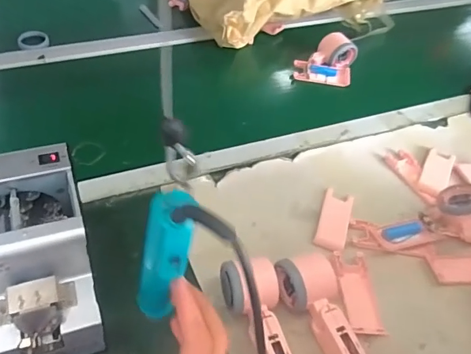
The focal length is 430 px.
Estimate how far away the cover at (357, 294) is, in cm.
52.7
